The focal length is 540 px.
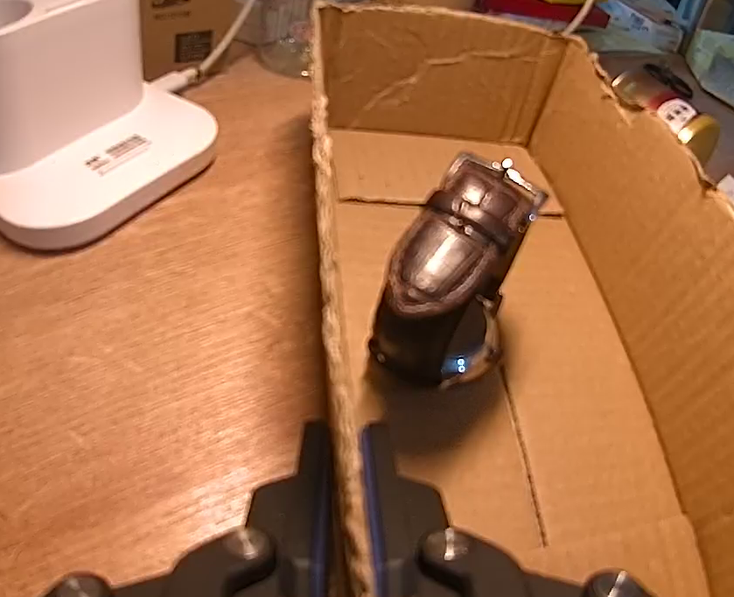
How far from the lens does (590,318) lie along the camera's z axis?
192 mm

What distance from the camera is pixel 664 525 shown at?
138mm

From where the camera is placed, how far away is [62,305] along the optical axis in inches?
5.98

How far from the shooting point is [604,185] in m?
0.201

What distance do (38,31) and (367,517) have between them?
7.25 inches

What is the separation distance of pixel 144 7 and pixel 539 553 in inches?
10.95

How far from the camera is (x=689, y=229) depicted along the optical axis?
156 millimetres

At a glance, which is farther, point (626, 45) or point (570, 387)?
point (626, 45)

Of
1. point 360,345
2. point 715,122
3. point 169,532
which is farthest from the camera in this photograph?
point 715,122

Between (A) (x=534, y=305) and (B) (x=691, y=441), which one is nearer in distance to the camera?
(B) (x=691, y=441)

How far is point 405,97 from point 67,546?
0.727 ft

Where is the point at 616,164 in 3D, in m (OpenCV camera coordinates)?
(0.100, -0.054, 0.194)

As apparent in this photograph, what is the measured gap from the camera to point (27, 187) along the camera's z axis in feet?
0.546

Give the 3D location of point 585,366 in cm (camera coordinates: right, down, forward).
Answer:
(7.7, 2.3, 17.6)

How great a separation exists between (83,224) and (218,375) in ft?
0.241

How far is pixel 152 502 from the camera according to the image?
4.71 inches

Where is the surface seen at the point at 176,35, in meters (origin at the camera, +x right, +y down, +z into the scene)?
(-0.097, -0.137, 0.241)

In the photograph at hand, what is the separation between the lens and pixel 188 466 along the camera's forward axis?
0.129 m

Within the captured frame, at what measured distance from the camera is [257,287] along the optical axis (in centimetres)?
17.4

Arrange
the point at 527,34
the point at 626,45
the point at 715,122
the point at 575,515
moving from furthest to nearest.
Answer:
the point at 626,45 > the point at 715,122 > the point at 527,34 > the point at 575,515

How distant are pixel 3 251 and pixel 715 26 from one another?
0.724 metres

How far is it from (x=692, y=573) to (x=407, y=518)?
0.368 feet

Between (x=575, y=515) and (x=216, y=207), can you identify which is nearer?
(x=575, y=515)
